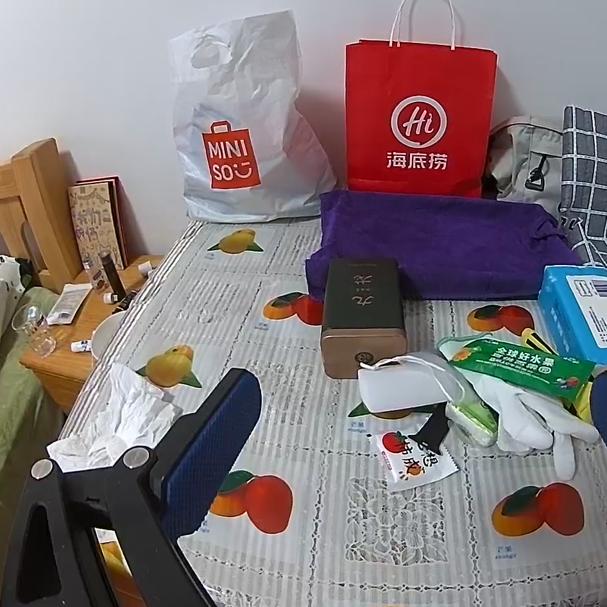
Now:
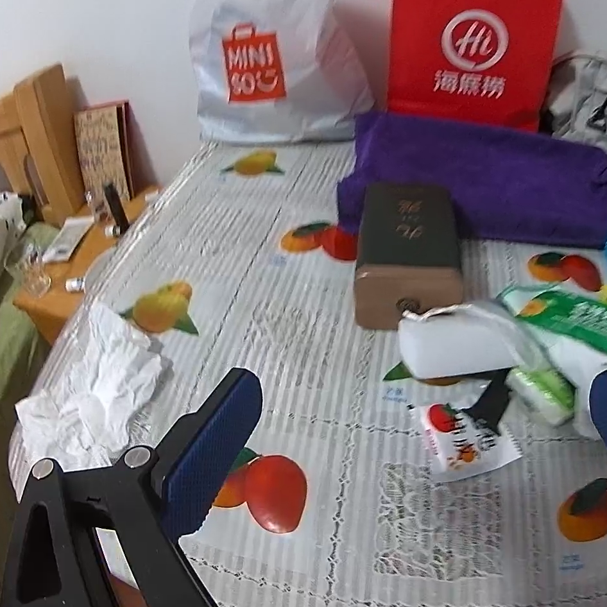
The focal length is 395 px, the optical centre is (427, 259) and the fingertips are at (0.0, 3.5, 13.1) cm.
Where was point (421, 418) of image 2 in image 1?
[377, 443]
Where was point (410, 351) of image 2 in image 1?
[366, 392]
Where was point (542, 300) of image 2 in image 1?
[470, 348]
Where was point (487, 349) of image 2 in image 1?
[425, 388]
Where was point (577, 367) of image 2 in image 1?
[496, 398]
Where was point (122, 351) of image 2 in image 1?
[142, 401]
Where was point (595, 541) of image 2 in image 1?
[525, 536]
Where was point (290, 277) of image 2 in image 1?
[272, 339]
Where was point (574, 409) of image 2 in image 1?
[497, 431]
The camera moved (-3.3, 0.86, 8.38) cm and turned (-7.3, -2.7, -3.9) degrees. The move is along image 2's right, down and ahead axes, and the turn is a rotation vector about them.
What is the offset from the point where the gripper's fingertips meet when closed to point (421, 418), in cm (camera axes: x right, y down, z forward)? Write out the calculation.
Same point in image 1: (377, 443)
Lens distortion: too large to triangulate
Depth ≈ 25.5 cm
Right of the camera ≈ -0.4 cm
Down from the camera ≈ 10.9 cm
From the fingertips = (right, down, depth) - fingertips = (-0.4, 10.9, 25.5) - (0.0, 3.5, 13.1) = (-0.4, 7.4, 12.4) cm
Between the fingers? no
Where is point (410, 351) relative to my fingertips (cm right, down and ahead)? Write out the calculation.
Same point in image 1: (366, 392)
Lens distortion: too large to triangulate
Depth ≈ 25.7 cm
Right of the camera = (x - centre x) * depth / focal length = (410 - 427) * 25.7 / 395 = -1.1 cm
Down from the camera = (y - centre y) * depth / focal length = (351 - 259) * 25.7 / 395 = 6.0 cm
From the fingertips = (right, down, depth) - fingertips = (-1.1, 6.0, 25.7) - (0.0, 3.5, 13.1) = (-1.1, 2.5, 12.6) cm
Between the fingers? no
